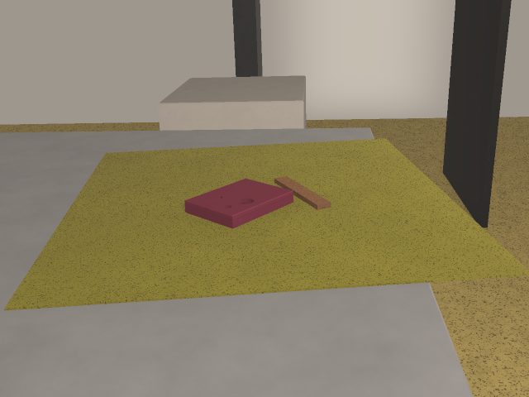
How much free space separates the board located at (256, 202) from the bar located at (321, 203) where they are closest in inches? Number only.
0.5

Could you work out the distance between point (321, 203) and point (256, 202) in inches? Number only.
2.8

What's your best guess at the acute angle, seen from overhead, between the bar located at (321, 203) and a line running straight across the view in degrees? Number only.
65

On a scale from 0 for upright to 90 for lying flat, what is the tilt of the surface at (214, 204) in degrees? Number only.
87

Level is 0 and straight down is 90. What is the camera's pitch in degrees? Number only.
20

